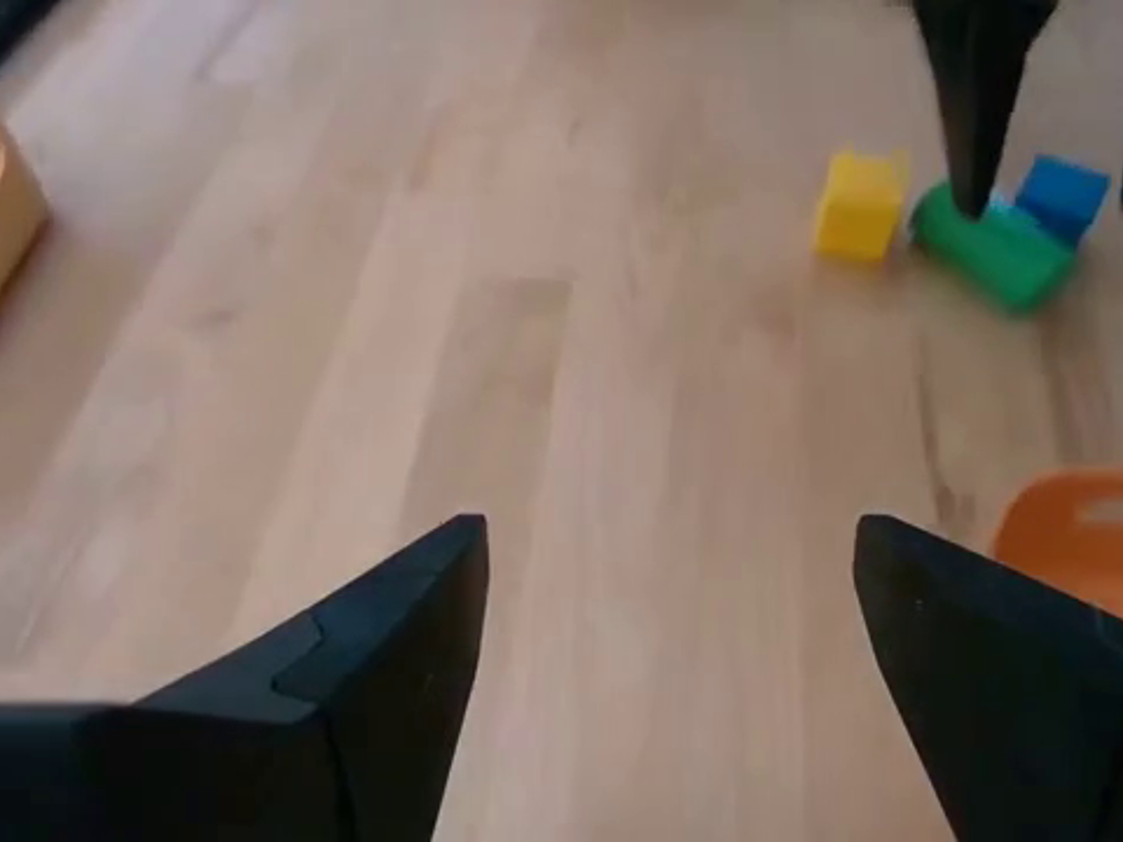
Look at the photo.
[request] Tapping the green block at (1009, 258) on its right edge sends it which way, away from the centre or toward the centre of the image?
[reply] toward the centre
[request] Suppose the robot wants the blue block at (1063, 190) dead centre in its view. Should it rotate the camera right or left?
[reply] right
